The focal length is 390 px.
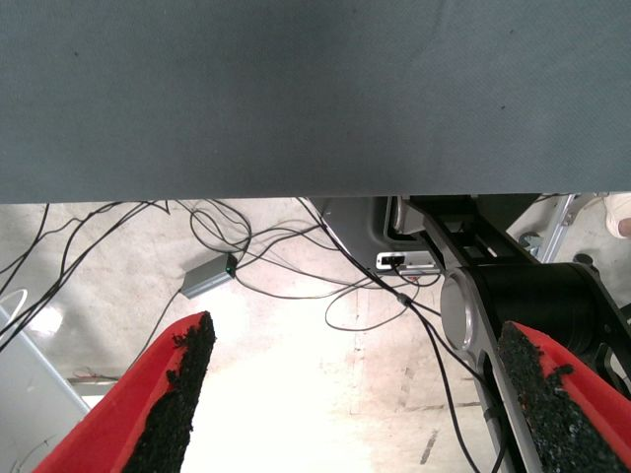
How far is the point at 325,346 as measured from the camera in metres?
1.803

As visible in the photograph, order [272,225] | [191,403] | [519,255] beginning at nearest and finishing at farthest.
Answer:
1. [191,403]
2. [519,255]
3. [272,225]

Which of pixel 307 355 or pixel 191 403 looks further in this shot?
pixel 307 355

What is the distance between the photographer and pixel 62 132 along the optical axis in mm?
150

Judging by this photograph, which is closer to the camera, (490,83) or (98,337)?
(490,83)

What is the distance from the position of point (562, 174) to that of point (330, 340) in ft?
5.491

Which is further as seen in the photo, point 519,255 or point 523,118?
point 519,255

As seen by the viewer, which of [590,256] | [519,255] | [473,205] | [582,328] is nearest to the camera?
[582,328]

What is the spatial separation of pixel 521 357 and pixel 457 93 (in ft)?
0.345

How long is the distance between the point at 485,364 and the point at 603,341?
145 millimetres

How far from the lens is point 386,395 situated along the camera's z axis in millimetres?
2149

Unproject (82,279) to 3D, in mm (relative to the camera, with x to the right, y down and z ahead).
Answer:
(-914, 148, 1447)

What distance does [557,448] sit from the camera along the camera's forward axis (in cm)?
7.6

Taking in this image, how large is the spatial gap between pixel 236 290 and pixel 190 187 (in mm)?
1393

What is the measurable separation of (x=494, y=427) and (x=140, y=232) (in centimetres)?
122.2

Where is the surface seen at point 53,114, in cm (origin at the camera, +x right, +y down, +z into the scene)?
(-10.3, -4.8, 14.5)

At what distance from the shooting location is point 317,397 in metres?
2.129

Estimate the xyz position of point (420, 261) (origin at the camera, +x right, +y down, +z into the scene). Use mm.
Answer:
(252, 54, 984)

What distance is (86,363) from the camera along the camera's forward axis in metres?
1.797

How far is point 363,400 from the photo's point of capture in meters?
2.176

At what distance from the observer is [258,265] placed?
1435 mm

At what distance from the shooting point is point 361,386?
6.789 ft

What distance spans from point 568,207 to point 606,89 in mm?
1222
